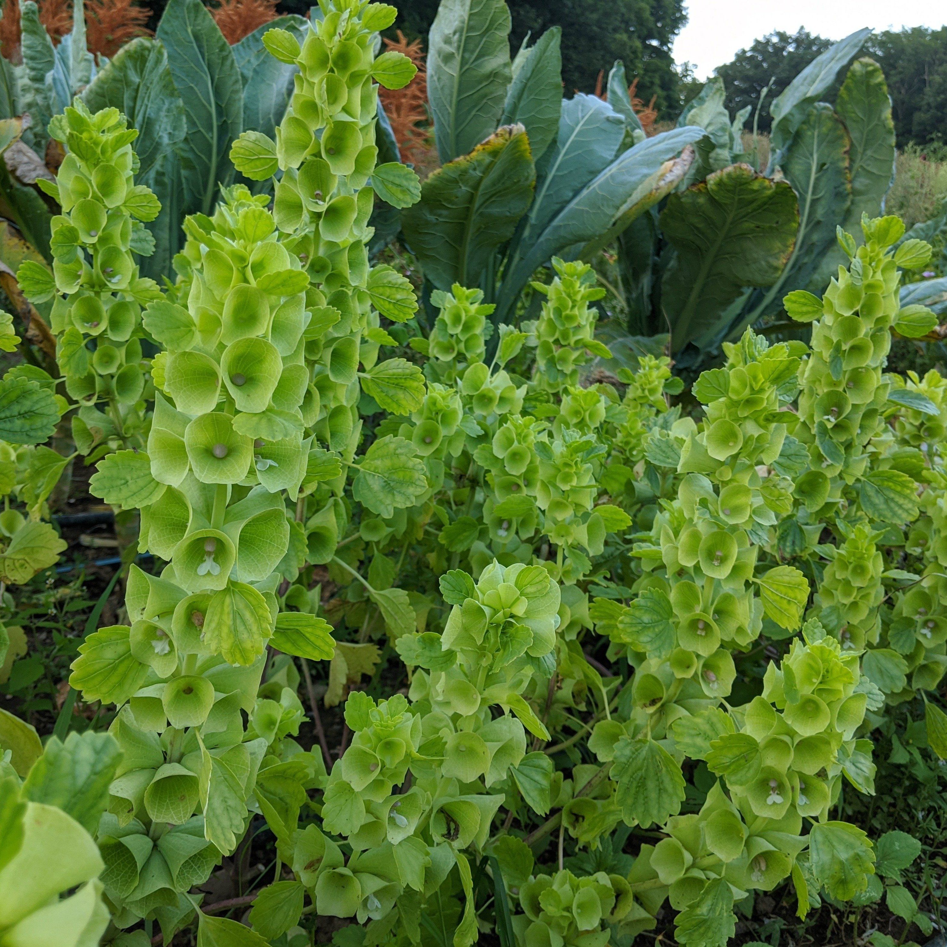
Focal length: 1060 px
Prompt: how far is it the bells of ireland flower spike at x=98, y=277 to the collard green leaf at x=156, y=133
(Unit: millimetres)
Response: Roughly 492 mm

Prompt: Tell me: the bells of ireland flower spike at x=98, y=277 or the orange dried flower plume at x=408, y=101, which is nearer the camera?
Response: The bells of ireland flower spike

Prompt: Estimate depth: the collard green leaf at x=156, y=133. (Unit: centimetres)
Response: Roughly 130.8 cm

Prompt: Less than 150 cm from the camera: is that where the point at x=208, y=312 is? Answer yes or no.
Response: Yes

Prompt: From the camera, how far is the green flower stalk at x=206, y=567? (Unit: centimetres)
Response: Roughly 66.2 cm

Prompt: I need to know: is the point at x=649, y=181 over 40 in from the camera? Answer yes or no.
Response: Yes

